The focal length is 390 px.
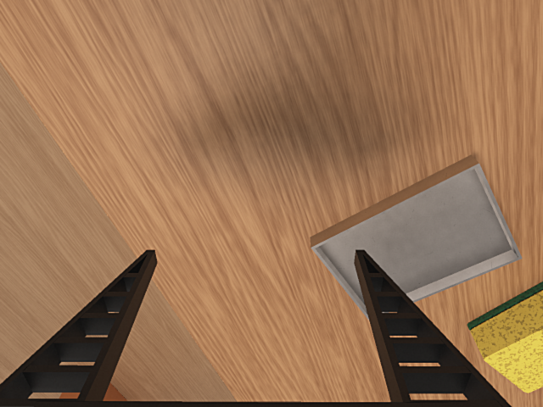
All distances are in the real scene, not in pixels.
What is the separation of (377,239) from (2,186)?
1.087 metres

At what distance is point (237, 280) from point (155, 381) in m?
1.382

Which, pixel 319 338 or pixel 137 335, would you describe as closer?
pixel 319 338

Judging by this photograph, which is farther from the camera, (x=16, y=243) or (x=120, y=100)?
(x=16, y=243)

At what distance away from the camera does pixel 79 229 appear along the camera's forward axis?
1097 mm

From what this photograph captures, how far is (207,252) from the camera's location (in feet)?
0.994

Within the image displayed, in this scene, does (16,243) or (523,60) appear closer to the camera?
(523,60)

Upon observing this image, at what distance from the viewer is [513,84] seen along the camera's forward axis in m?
0.227

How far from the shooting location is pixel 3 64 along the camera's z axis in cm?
23.0

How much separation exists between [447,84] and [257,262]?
0.182 meters

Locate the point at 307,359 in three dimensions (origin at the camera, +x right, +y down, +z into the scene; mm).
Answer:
(35, 150, 371)

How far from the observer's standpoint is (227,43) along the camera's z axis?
0.220m

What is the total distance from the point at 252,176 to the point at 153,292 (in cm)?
106.5

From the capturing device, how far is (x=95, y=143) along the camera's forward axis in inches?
10.08

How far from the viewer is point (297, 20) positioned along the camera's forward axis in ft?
0.697

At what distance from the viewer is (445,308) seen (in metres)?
0.328

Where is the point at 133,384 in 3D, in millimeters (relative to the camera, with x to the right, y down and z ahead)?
(-533, 701, 1493)

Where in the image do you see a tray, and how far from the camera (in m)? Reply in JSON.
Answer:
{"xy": [423, 235], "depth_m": 0.284}
